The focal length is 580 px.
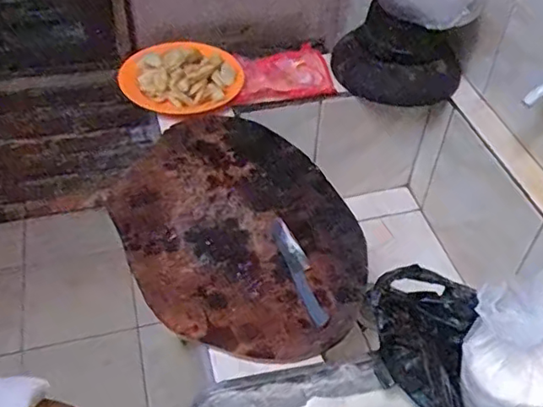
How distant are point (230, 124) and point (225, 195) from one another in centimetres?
19.1

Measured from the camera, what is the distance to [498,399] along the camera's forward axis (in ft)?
1.761

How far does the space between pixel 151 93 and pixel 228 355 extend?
554 mm

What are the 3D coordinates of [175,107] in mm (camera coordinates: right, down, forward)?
(-168, -168, 1031)

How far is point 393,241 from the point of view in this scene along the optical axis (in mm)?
1272

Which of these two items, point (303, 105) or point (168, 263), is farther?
point (303, 105)

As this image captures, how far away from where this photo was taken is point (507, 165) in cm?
101.4

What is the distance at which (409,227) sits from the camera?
4.175 ft

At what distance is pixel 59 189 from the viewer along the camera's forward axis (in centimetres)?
182.0

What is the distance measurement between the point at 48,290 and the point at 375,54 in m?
1.219

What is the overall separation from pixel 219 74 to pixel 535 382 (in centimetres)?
74.0

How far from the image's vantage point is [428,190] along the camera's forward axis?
1.229 m

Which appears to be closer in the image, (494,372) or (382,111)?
(494,372)

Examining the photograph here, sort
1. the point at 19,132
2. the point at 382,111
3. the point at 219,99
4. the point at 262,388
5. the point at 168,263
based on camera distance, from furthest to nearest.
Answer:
the point at 19,132 > the point at 382,111 > the point at 219,99 > the point at 168,263 > the point at 262,388

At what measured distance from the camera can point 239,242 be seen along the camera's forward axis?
0.791 m

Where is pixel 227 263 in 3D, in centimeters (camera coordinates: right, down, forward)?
(-5.7, 7.9, 76.5)

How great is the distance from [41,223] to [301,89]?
3.631ft

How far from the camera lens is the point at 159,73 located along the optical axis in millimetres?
1048

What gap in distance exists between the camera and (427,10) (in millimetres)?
940

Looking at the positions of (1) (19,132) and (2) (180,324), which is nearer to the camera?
(2) (180,324)

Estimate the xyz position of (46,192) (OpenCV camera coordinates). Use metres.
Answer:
(-0.692, -0.035, 1.826)

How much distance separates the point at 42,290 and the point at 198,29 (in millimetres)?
888

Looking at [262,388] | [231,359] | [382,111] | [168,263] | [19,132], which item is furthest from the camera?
[19,132]
